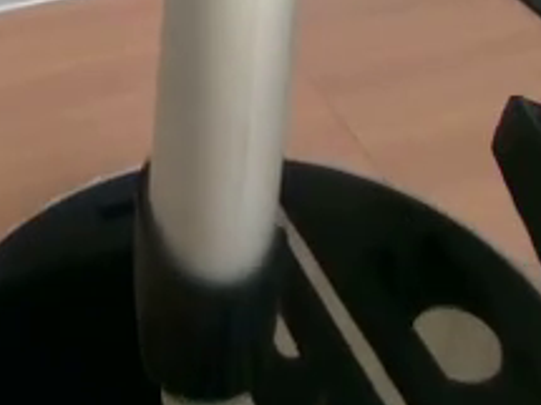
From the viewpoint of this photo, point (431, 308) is 19.4 centimeters away.
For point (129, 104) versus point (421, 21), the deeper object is point (421, 21).
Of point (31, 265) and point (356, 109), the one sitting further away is point (356, 109).
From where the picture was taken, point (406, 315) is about 19.3 centimeters away.
